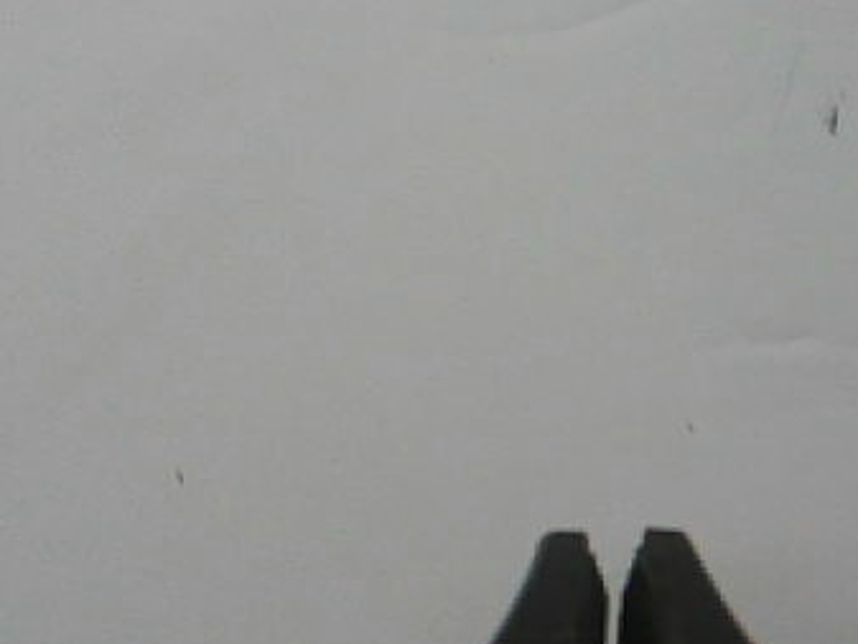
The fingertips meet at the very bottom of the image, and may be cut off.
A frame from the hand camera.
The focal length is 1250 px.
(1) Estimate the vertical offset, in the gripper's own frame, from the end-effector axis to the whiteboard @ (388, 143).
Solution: up: 1.1 centimeters
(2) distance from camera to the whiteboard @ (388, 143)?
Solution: 23.3 centimeters
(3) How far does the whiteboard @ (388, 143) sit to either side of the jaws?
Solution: left: 3.9 centimeters
